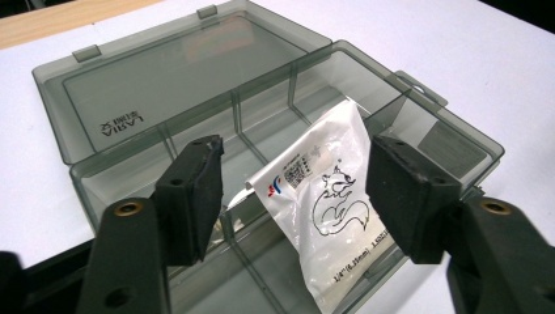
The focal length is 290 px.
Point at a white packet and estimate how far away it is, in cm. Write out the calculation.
Position in the image: (309, 186)
Endpoints: (298, 139), (371, 262)
Apparent span = sqrt((371 - 298)^2 + (262 - 139)^2) = 143 px
Actual span: about 7.5 cm
Depth = focal length * actual span / apparent span = 290 * 7.5 / 143 = 15.2 cm
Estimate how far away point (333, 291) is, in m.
0.138
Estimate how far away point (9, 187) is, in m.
0.172
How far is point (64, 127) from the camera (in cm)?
19.4
